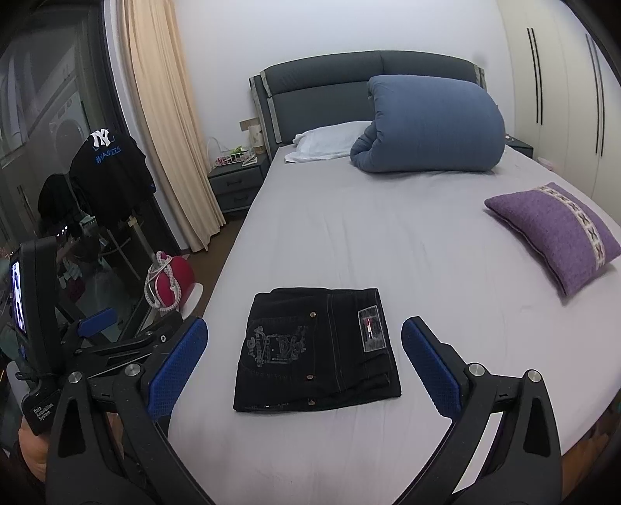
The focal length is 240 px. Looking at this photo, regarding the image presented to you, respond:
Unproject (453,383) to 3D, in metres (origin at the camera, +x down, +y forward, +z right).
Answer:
(0.046, 0.062, 0.052)

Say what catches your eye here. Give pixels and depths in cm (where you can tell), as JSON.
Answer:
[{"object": "small lit screen", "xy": [17, 297]}, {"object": "dark padded headboard", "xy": [321, 85], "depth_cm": 152.9}, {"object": "grey bed sheet", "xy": [349, 241], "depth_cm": 62.1}]

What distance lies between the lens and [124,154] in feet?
2.92

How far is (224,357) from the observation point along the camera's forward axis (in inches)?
15.81

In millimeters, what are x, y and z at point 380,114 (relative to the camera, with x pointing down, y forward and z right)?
(-531, 791, 293)

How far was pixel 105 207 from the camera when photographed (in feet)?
2.80

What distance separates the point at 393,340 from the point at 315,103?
177.7cm

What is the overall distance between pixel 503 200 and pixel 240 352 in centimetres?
78.3

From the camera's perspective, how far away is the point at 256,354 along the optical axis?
375 mm

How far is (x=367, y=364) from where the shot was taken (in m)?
0.32

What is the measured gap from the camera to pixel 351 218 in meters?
0.71

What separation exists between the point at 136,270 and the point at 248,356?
4.810ft

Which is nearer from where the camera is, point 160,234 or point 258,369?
point 258,369

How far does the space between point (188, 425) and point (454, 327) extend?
1.618 ft

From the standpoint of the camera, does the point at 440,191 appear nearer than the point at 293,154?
Yes

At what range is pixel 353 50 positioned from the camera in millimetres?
1421

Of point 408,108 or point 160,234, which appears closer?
point 408,108

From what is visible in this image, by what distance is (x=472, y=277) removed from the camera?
424 mm
